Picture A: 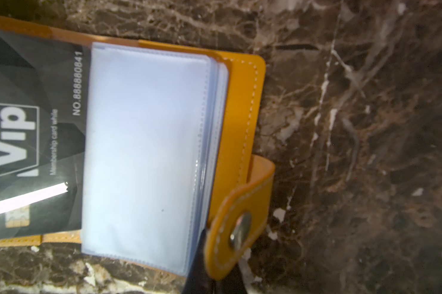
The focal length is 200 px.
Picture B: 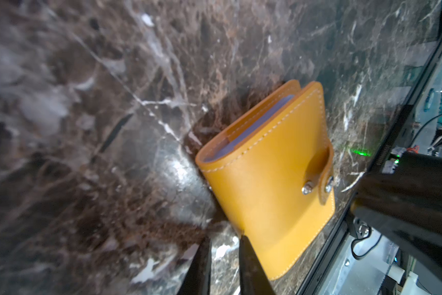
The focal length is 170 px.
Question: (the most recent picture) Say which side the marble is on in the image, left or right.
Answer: Left.

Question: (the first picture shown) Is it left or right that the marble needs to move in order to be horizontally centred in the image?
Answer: Left.

